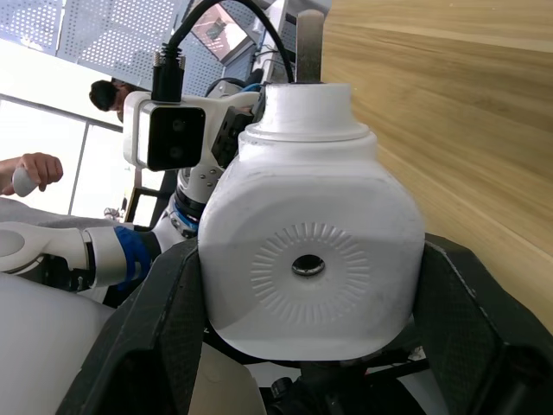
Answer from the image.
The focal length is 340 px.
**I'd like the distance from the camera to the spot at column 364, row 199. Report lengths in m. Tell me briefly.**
0.077 metres, roughly.

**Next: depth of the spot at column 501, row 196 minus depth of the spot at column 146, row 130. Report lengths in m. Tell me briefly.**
About 0.088 metres further away.

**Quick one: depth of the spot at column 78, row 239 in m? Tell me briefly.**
Estimated at 0.324 metres.

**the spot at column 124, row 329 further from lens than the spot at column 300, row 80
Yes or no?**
No.

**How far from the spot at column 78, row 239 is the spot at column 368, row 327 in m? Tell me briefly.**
Roughly 0.317 metres.

